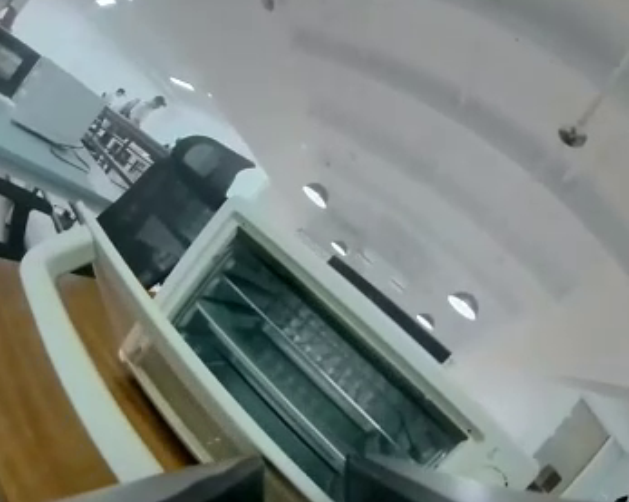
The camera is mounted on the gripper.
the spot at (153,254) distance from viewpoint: 29.4 inches.
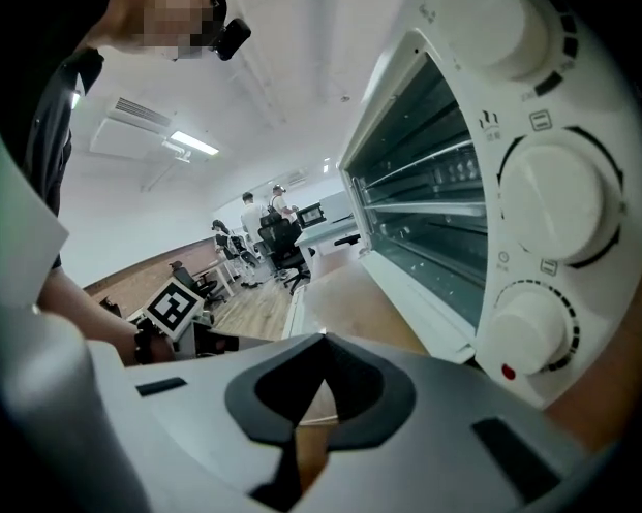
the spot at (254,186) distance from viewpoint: 144.5 inches.
